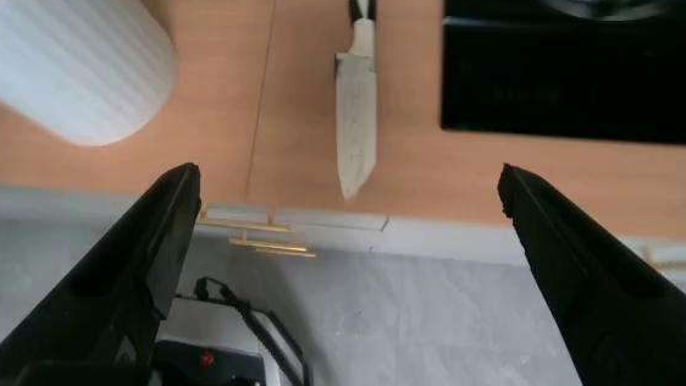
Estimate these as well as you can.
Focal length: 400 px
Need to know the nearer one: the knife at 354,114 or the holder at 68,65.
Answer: The holder, I think.
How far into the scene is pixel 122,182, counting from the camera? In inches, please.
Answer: The depth is 16.2 in.
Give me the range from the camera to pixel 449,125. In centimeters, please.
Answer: The camera is 42.4 cm from pixel 449,125.
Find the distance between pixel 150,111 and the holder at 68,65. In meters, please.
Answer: About 0.109 m.
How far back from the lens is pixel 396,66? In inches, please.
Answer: About 17.4 in.
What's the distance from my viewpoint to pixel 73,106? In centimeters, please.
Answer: It's 34.8 cm away.
